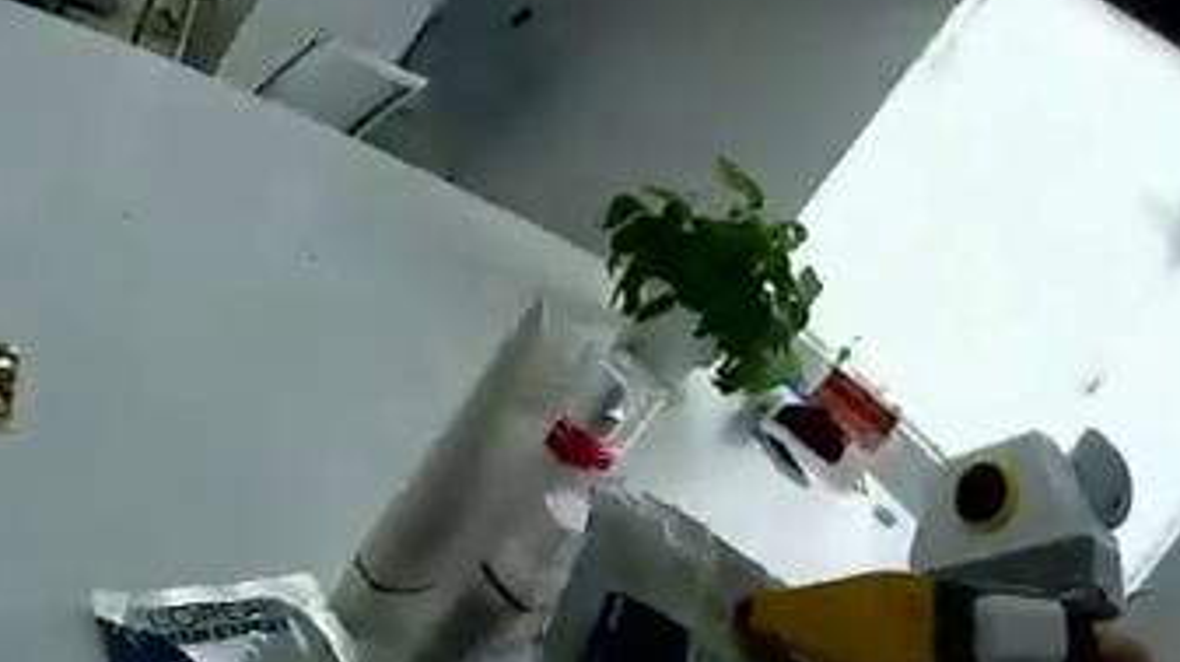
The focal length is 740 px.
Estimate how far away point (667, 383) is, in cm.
118.1
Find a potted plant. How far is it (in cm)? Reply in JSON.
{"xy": [709, 288], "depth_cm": 106.0}
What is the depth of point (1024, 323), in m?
2.159
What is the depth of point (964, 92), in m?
2.300
